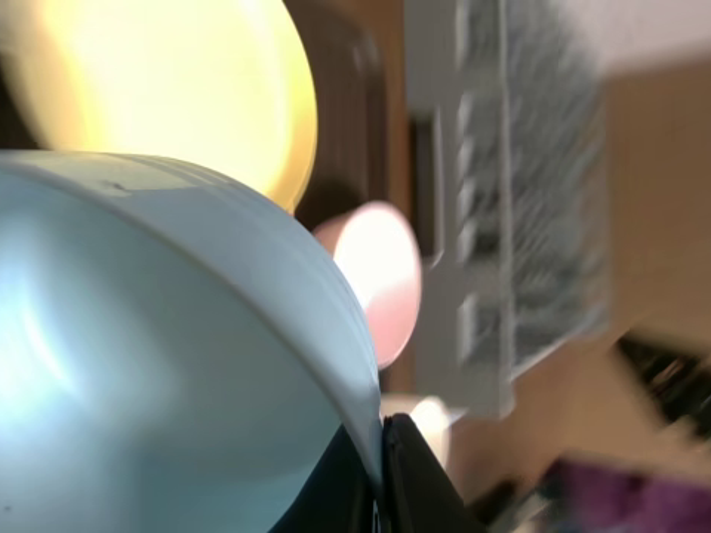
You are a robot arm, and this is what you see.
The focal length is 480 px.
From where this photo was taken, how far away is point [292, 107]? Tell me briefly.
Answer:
Approximately 33.7cm.
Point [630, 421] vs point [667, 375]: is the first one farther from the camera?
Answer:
yes
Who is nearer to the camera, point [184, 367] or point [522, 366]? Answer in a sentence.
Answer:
Point [184, 367] is nearer the lens.
